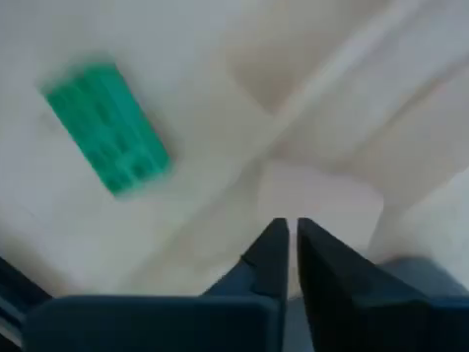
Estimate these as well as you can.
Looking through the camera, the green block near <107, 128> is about 7 inches away.
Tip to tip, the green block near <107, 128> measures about 3 inches.
